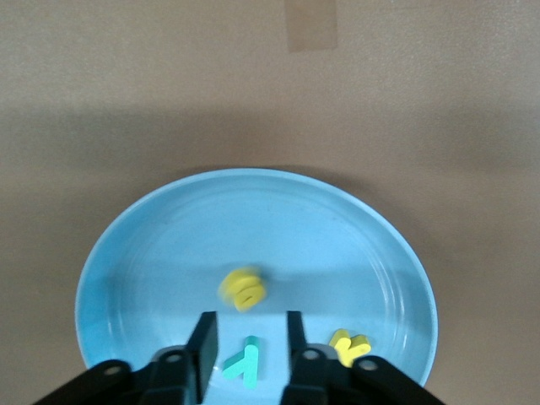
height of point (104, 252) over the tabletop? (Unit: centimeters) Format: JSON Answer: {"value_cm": 2.2}
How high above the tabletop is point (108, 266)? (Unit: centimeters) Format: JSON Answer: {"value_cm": 1.8}
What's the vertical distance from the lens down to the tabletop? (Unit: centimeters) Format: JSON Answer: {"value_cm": 17.1}
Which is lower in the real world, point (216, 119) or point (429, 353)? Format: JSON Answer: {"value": "point (216, 119)"}
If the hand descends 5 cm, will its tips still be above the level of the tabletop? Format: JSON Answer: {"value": false}
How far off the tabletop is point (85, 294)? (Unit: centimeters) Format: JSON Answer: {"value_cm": 2.3}
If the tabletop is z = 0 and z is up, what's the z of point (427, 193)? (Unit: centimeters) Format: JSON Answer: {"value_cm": 0.0}
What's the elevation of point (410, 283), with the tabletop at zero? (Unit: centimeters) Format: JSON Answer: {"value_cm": 1.7}
